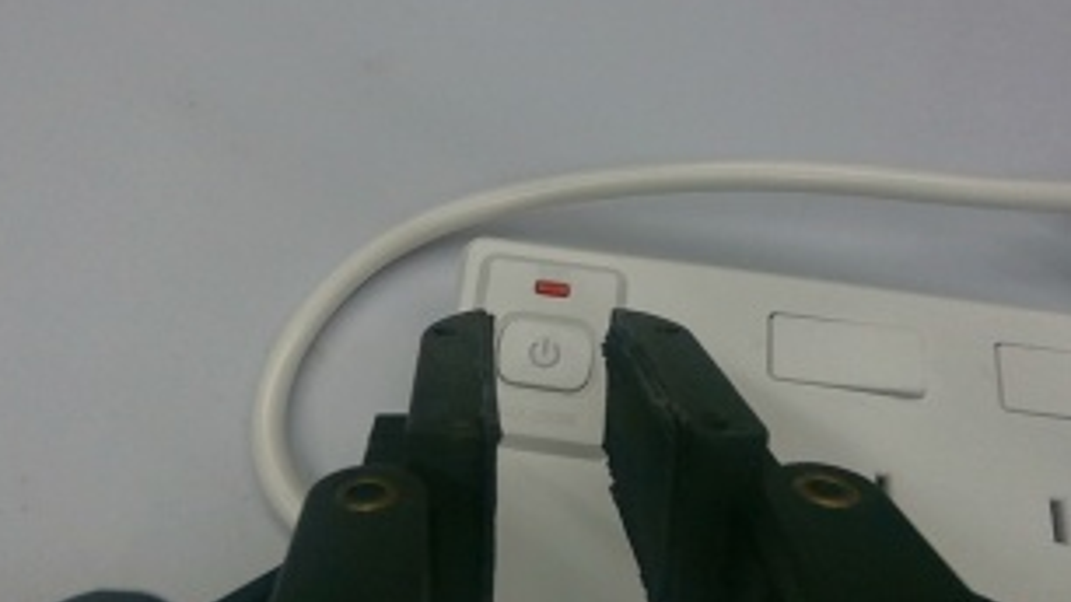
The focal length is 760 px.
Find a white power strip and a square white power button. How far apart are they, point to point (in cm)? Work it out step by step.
White power strip: pixel (1027, 421), depth ≈ 14.2 cm
Square white power button: pixel (547, 351), depth ≈ 14.5 cm
Offset across the image ≈ 9.1 cm
Depth offset = 14.5 - 14.2 = 0.3 cm
Distance = sqrt(offset across the image^2 + depth offset^2) = sqrt(9.1^2 + 0.3^2) = 9.1 cm
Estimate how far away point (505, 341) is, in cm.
14.6
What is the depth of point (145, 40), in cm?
20.7
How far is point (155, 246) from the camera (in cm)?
18.4
